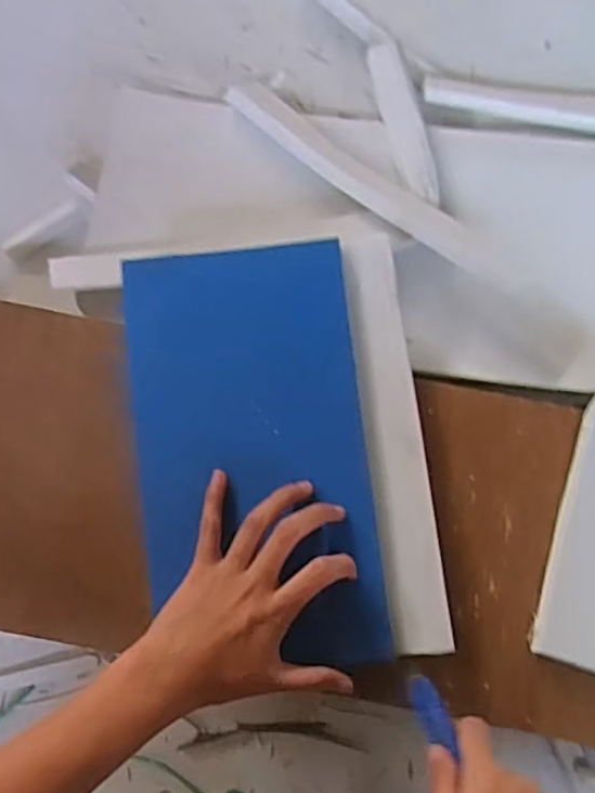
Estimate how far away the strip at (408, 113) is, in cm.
55.2
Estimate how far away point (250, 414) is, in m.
0.447
